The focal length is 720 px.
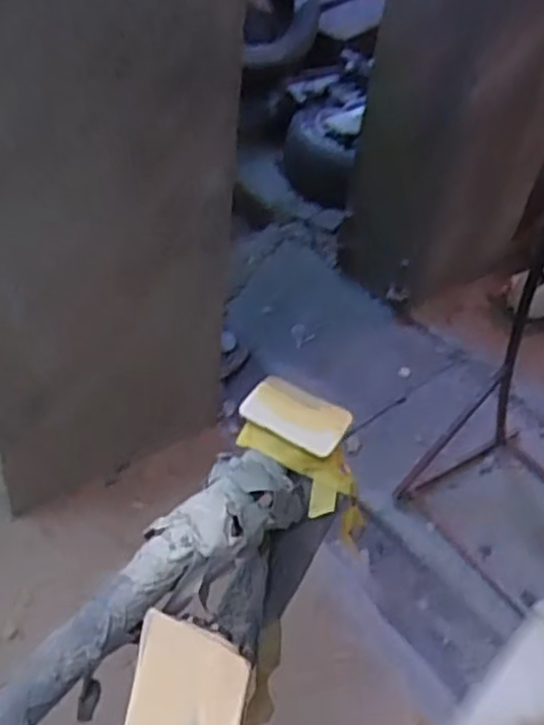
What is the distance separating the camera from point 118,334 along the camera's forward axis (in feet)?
4.55

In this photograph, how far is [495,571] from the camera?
4.937 feet

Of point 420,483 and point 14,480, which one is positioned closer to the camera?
point 14,480

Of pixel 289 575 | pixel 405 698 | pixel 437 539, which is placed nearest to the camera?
pixel 289 575

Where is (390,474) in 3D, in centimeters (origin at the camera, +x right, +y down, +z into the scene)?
(27.1, 25.7, 165.2)

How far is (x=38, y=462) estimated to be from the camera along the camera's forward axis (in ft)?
4.50

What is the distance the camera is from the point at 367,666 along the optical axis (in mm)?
1353

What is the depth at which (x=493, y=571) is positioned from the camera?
1506mm

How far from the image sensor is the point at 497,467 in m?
1.68

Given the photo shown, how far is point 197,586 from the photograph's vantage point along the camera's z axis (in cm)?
38.7

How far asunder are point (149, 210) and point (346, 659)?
905 mm

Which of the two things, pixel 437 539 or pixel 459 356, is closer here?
pixel 437 539

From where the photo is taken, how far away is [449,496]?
162.2 cm

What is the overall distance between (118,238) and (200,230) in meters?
0.19

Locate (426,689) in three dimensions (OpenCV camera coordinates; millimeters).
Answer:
(289, 610, 1338)

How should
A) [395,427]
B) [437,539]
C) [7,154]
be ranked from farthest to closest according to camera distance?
[395,427] → [437,539] → [7,154]

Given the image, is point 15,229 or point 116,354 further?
point 116,354

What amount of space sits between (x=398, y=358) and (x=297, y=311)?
0.991 ft

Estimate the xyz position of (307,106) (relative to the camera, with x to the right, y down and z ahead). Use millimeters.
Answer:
(108, -787, 2230)

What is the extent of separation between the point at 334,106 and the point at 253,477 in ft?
6.63

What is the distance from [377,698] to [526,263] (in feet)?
4.54

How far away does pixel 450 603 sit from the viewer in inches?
57.85

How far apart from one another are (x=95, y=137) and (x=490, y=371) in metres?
1.18
